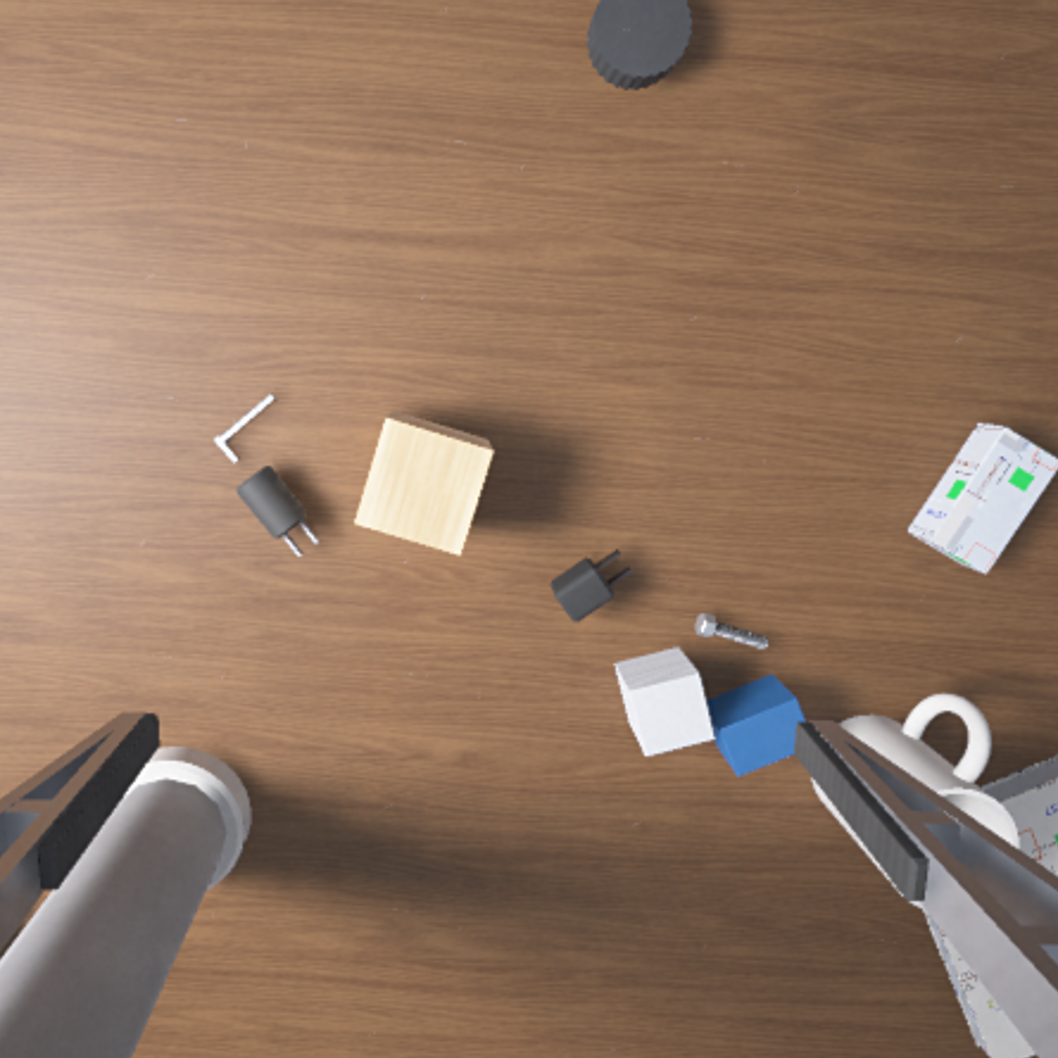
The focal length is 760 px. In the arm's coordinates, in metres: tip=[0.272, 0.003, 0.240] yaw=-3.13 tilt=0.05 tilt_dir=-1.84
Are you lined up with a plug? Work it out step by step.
Plug: pixel (586, 588)
Spot straight below the gripper: (457, 464)
Error right in the image: about 0.075 m
Error up in the image: about -0.076 m
Image right, in the arm's axes = (cos(yaw), sin(yaw)) = (cos(-3.13), sin(-3.13)) = (-1.000, -0.012)
Image up, in the arm's axes = (-sin(yaw), cos(yaw)) = (0.012, -1.000)
Move = error right * image right + error up * image up = 0.075 * (-1.000, -0.012) + (-0.076) * (0.012, -1.000) = (-0.076, 0.075) m
Goal = tip + move = (0.272, 0.003) + (-0.076, 0.075) = (0.196, 0.078) m
Length of the move = sqrt((-0.076)^2 + 0.075^2) = 0.107 m
Lined up (within 0.02 m)? 0.107 >= 0.02, so no
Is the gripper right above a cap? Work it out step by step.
Cap: pixel (638, 32)
Spot straight below the gripper: (457, 464)
Error right in the image: about 0.096 m
Error up in the image: about 0.232 m
Image right, in the arm's axes = (cos(yaw), sin(yaw)) = (cos(-3.13), sin(-3.13)) = (-1.000, -0.012)
Image up, in the arm's axes = (-sin(yaw), cos(yaw)) = (0.012, -1.000)
Move = error right * image right + error up * image up = 0.096 * (-1.000, -0.012) + 0.232 * (0.012, -1.000) = (-0.093, -0.233) m
Goal = tip + move = (0.272, 0.003) + (-0.093, -0.233) = (0.179, -0.230) m
Length of the move = sqrt((-0.093)^2 + (-0.233)^2) = 0.251 m
Lined up (within 0.02 m)? 0.251 >= 0.02, so no
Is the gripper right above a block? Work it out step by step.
Block: pixel (424, 481)
Spot straight below the gripper: (457, 464)
Error right in the image: about -0.018 m
Error up in the image: about -0.009 m
Image right, in the arm's axes = (cos(yaw), sin(yaw)) = (cos(-3.13), sin(-3.13)) = (-1.000, -0.012)
Image up, in the arm's axes = (-sin(yaw), cos(yaw)) = (0.012, -1.000)
Move = error right * image right + error up * image up = -0.018 * (-1.000, -0.012) + (-0.009) * (0.012, -1.000) = (0.018, 0.009) m
Goal = tip + move = (0.272, 0.003) + (0.018, 0.009) = (0.290, 0.012) m
Length of the move = sqrt(0.018^2 + 0.009^2) = 0.02012 m
Lined up (within 0.02 m)? 0.02012 >= 0.02, so no
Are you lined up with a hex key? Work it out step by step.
Hex key: pixel (241, 424)
Spot straight below the gripper: (457, 464)
Error right in the image: about -0.128 m
Error up in the image: about 0.015 m
Image right, in the arm's axes = (cos(yaw), sin(yaw)) = (cos(-3.13), sin(-3.13)) = (-1.000, -0.012)
Image up, in the arm's axes = (-sin(yaw), cos(yaw)) = (0.012, -1.000)
Move = error right * image right + error up * image up = -0.128 * (-1.000, -0.012) + 0.015 * (0.012, -1.000) = (0.128, -0.013) m
Goal = tip + move = (0.272, 0.003) + (0.128, -0.013) = (0.400, -0.010) m
Length of the move = sqrt(0.128^2 + (-0.013)^2) = 0.129 m
Lined up (within 0.02 m)? 0.129 >= 0.02, so no
